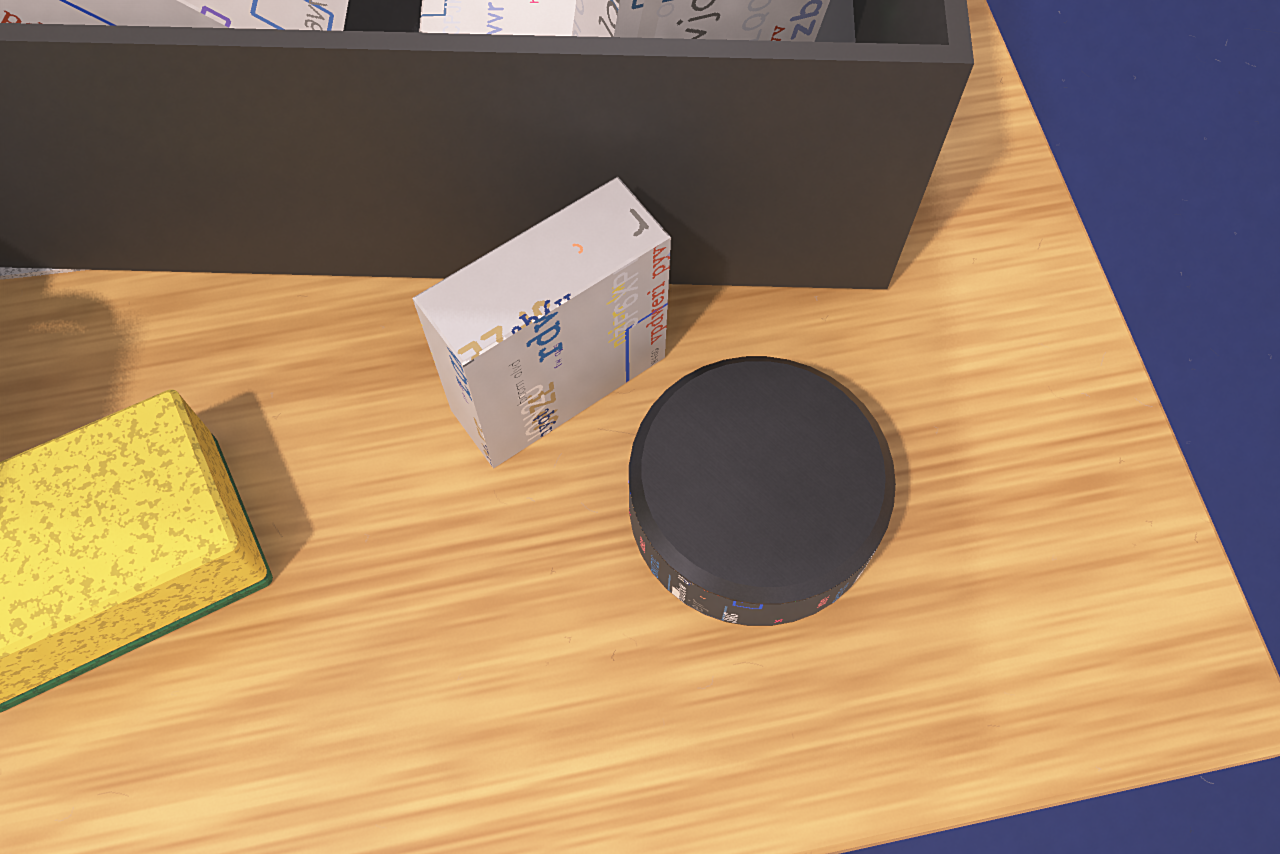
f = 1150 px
Input: Find which of the box seen at (550, 320) and point (554, 27) lies farther from the camera. Tell me briefly.
Output: I think point (554, 27).
Input: How far does the can seen at (759, 490) lie from the point of view of this shot? Report lengths in mm. Tell me briefly.
Output: Somewhere near 358 mm.
Input: What's the distance to point (826, 137) from the camera position? Report lengths in mm. Tell me briefly.
Output: Close to 347 mm.
Input: Judging from the image, how far is the can seen at (759, 490) from the box seen at (550, 320)? Report lengths in mm. Tell me briefly.
Output: Approximately 84 mm.
Input: From where this photo was taken, how far away is point (723, 530)? Report lengths in mm. Tell me briefly.
Output: Depth: 353 mm.
Input: How far back from the lens is point (1068, 759)? Report lengths in mm. Tell me briefly.
Output: 359 mm from the camera.
Input: At what distance from the camera does point (555, 751) appear? Report lengths in mm. Tell me briefly.
Output: I'd estimate 359 mm.
Input: From where this photo was taken, how far away is point (913, 640)? Report lengths in mm. Tell me briefly.
Output: That's 374 mm.
